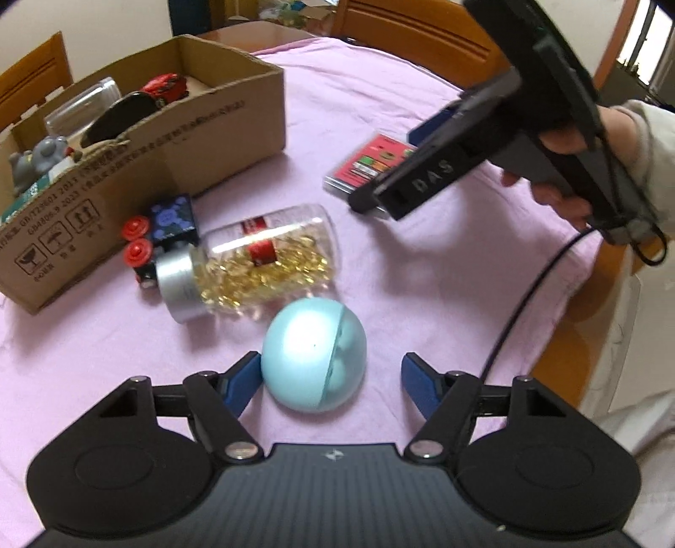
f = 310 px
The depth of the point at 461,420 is 7.0 cm.
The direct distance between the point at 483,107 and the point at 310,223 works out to 10.7 cm.
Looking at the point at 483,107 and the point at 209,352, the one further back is the point at 209,352.
